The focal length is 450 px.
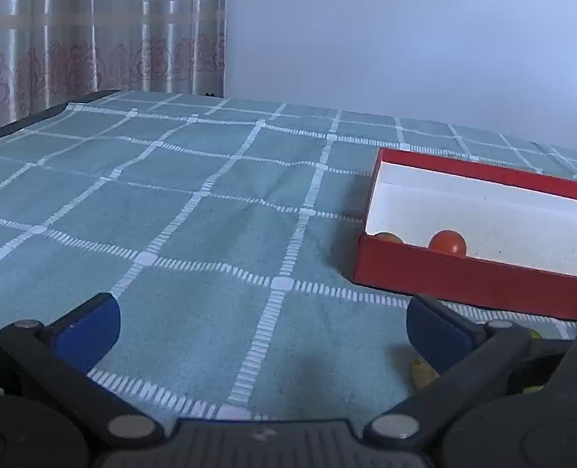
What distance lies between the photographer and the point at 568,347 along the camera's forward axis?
87 mm

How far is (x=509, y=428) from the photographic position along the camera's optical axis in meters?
0.059

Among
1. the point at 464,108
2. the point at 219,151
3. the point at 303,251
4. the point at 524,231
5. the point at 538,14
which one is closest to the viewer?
the point at 303,251

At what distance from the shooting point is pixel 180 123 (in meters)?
0.541

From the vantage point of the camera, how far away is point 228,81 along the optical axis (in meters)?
1.348

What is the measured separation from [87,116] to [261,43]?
2.746ft

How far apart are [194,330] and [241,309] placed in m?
0.031

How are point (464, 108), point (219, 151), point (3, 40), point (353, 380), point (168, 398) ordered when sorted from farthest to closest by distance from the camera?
point (464, 108) > point (3, 40) > point (219, 151) > point (353, 380) > point (168, 398)

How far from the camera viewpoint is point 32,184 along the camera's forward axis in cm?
34.9

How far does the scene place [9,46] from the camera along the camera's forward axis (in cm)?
72.3

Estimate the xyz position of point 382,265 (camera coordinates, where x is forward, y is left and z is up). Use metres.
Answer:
(0.260, -0.055, -0.019)

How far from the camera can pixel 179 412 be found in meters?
0.172

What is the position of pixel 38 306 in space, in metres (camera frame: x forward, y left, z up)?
(0.217, 0.135, -0.042)

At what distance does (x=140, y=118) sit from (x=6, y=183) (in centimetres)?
23.9

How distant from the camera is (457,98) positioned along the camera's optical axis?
1.092 metres

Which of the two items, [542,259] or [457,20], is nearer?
[542,259]

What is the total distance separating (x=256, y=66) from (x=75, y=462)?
134.8 centimetres

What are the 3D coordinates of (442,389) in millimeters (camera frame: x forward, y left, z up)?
(75, -28, -28)

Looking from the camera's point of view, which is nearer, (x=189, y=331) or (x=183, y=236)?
(x=189, y=331)

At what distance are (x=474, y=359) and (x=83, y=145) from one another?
46.7 cm

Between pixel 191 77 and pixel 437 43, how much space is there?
29.30 inches

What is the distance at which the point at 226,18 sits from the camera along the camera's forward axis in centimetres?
126.0

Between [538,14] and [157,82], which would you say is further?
[157,82]
